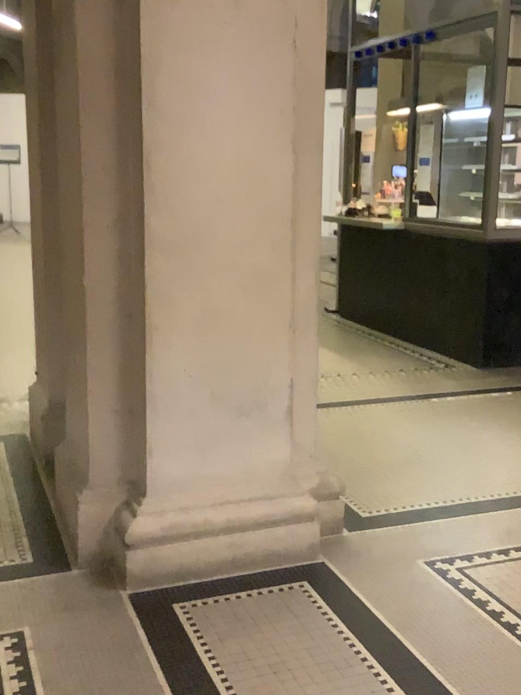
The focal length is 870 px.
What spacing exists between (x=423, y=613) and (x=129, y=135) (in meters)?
1.81

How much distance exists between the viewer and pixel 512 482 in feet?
12.9

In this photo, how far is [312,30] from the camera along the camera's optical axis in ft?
9.97

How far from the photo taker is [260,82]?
290 cm

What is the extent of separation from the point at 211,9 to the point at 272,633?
1.97 metres

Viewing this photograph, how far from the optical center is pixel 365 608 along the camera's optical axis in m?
2.81

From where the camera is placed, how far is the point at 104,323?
304 cm

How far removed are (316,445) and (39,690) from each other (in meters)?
1.65

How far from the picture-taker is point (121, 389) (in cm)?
309

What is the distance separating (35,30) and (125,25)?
1283 mm

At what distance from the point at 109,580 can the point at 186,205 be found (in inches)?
51.2

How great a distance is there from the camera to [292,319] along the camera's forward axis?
3.24 meters

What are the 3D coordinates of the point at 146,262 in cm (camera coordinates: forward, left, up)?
(289, 38, 28)

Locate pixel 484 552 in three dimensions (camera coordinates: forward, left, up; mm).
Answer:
(3225, -832, -760)

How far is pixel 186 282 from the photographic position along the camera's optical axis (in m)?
2.92

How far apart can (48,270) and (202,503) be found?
4.63 feet

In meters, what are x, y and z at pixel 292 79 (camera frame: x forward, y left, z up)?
(2.99, -0.11, 0.93)

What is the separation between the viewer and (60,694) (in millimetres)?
2359
